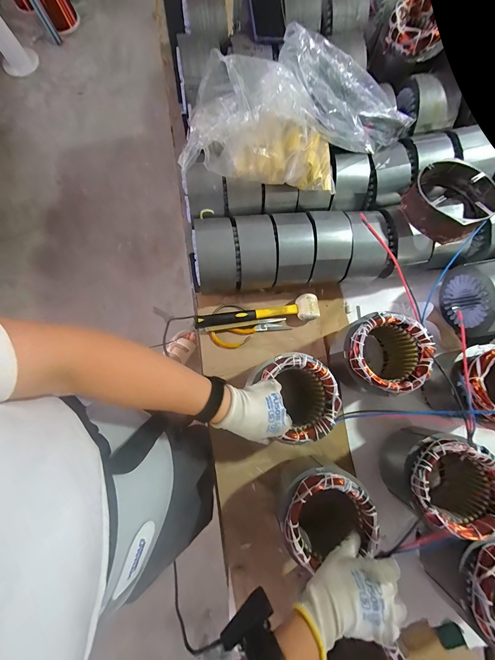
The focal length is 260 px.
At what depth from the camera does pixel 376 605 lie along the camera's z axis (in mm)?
327

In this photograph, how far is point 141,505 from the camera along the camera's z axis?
32.3cm

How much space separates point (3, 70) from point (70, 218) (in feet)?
3.706

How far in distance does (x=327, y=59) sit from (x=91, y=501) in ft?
2.232

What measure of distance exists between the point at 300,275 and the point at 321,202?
173mm

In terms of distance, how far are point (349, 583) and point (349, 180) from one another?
678 millimetres

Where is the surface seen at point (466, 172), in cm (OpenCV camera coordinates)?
(42.7, -30.6, 51.4)

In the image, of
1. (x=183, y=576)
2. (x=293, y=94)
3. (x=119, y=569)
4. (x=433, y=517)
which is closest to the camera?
(x=119, y=569)

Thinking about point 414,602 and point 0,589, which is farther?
point 414,602

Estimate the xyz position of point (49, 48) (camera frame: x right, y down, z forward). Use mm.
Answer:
(-1305, -1860, 1739)

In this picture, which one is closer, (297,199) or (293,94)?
(293,94)

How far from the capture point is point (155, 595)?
107.5 centimetres

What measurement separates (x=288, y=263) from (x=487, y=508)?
1.732 ft

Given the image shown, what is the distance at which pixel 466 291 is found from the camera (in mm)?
558

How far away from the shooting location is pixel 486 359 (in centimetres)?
45.6

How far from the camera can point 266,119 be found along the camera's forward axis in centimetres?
41.0

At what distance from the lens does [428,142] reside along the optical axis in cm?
56.0

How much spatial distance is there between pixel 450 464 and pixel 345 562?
338 millimetres

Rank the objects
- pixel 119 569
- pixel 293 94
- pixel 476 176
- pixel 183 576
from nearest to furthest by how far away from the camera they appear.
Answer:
pixel 119 569, pixel 293 94, pixel 476 176, pixel 183 576

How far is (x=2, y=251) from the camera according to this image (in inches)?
62.08

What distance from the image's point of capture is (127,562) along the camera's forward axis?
303 mm

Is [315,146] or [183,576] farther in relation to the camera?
[183,576]

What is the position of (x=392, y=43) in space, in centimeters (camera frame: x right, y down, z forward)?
(34.6, -68.4, 62.9)
